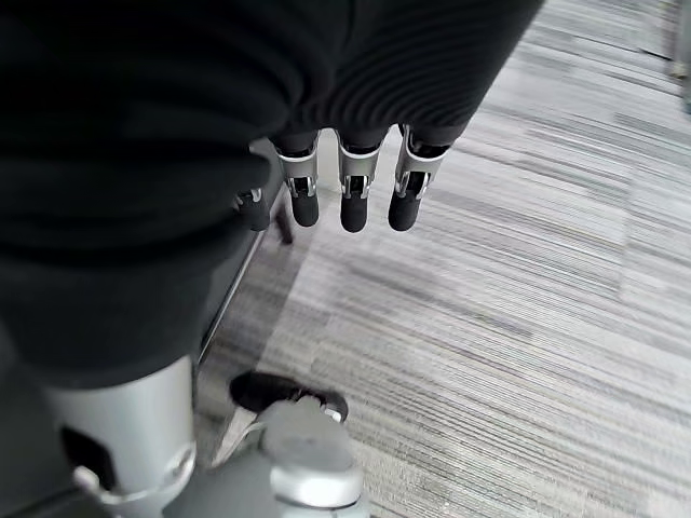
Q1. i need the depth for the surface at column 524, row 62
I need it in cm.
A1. 72.4 cm

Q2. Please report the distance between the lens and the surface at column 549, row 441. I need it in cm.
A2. 50.5 cm

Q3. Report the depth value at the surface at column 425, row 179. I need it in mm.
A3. 160 mm

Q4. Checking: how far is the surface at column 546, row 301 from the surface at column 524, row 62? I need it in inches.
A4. 20.7 in

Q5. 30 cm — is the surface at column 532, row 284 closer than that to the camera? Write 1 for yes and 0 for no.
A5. 0

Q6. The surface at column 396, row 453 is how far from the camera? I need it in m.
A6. 0.505 m

